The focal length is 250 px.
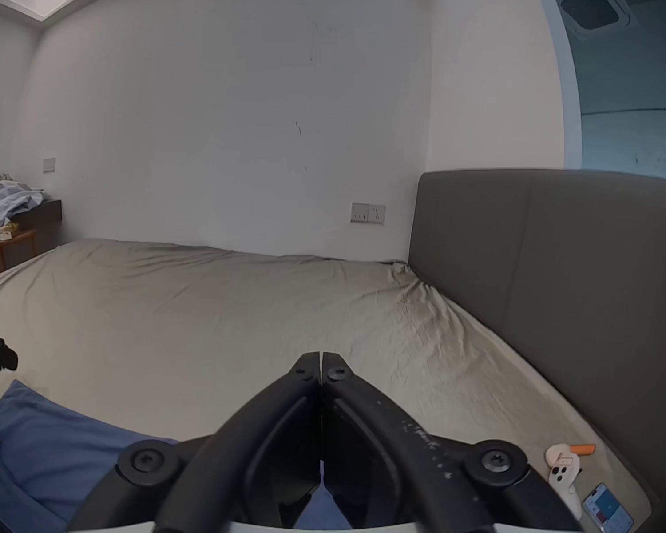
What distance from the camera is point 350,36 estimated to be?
3.073 ft

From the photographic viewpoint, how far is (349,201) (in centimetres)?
121.3

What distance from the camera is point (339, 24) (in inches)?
35.67

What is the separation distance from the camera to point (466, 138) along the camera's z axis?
84.6 cm

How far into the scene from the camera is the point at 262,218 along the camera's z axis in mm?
1187

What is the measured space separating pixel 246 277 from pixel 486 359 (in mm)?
840

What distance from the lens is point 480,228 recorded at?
28.40 inches

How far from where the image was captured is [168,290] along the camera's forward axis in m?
0.716

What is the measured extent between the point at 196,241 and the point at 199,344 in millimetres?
835

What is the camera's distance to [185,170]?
1059mm

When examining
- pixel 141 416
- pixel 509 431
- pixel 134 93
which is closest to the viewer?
pixel 141 416

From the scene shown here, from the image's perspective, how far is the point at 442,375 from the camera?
501 millimetres

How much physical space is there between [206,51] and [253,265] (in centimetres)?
116.1

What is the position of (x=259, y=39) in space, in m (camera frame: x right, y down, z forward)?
(-0.373, -1.145, 0.891)

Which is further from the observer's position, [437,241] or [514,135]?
[437,241]

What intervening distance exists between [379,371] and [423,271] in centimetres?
71.2

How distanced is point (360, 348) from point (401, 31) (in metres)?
1.550

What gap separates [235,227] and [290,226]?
0.274 meters

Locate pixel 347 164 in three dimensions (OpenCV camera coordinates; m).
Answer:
(0.072, -0.496, 1.155)

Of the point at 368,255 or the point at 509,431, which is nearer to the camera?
the point at 509,431

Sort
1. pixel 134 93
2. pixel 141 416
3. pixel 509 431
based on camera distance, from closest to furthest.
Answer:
pixel 141 416 → pixel 509 431 → pixel 134 93

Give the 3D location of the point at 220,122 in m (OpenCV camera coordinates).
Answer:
(-0.553, -0.693, 1.013)
